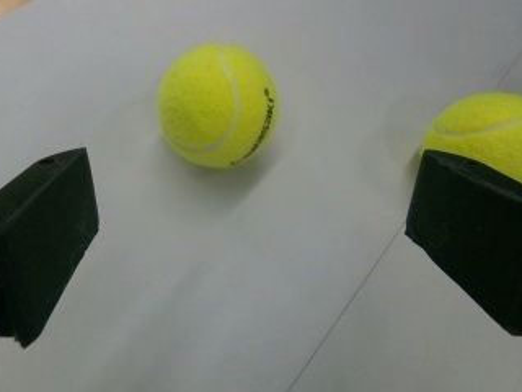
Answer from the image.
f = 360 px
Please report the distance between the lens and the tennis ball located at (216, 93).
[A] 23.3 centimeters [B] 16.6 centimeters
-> [B] 16.6 centimeters
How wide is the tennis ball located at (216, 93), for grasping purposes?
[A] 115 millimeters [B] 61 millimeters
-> [B] 61 millimeters
